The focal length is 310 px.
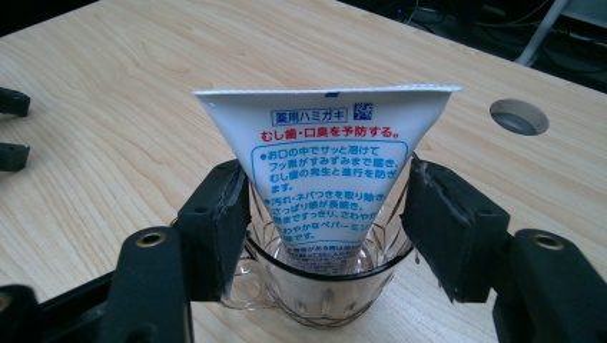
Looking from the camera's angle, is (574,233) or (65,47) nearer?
(574,233)

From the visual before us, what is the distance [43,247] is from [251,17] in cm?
34.2

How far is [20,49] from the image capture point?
1.235 feet

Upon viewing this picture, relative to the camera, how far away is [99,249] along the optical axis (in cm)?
21.4

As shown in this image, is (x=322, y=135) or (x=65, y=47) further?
(x=65, y=47)

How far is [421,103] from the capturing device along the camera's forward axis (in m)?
0.06

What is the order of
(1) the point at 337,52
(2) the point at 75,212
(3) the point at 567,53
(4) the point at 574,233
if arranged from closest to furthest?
1. (4) the point at 574,233
2. (2) the point at 75,212
3. (1) the point at 337,52
4. (3) the point at 567,53

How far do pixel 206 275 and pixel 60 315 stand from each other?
0.093 ft

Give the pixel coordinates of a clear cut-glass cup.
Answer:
[322,285]

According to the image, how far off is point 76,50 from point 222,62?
185 millimetres

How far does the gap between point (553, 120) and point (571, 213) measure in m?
0.10

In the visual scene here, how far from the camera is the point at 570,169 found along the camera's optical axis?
0.807ft

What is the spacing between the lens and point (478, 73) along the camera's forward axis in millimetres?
325

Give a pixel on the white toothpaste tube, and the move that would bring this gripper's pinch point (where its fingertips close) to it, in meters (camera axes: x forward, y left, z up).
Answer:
(329, 177), offset (-0.041, 0.003, 0.005)

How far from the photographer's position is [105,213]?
23.2 cm

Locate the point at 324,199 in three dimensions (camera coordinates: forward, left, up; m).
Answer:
(0.074, -0.005, -0.007)

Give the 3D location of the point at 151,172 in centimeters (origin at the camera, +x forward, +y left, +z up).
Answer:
(25.5, 12.5, -0.1)

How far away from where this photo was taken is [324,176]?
0.07 metres

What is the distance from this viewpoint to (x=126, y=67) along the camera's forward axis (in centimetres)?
34.7
